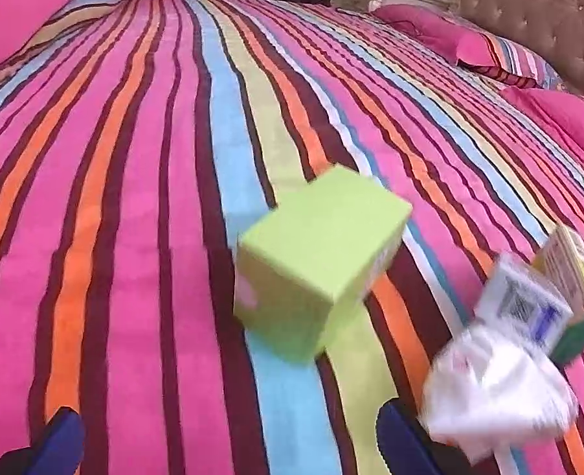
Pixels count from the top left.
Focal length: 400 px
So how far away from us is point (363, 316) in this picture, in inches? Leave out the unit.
8.2

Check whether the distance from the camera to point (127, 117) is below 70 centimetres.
Yes

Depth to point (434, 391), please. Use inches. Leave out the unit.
5.5

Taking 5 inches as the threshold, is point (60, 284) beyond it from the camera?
Yes

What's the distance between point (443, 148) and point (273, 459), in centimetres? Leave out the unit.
36.8

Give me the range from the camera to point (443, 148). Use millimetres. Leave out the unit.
408

